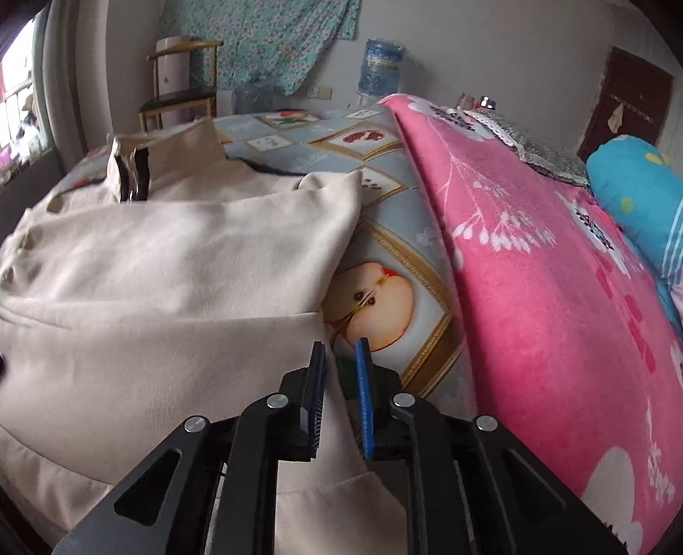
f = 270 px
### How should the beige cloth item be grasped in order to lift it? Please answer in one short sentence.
Pinch a fold or edge of the fabric firmly and lift it slowly.

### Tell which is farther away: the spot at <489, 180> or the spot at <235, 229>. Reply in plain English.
The spot at <489, 180>, I'd say.

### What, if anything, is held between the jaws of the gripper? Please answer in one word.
Nothing

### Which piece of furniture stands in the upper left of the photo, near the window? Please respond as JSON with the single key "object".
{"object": "chair"}

